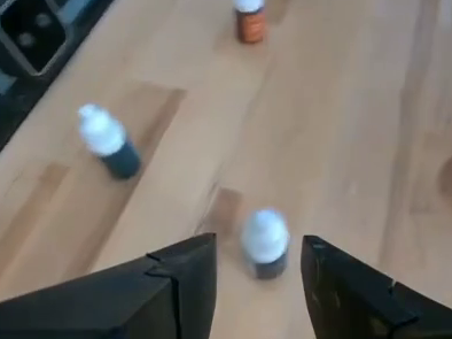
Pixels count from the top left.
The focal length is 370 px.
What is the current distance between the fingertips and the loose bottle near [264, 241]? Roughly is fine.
Around 3 cm.
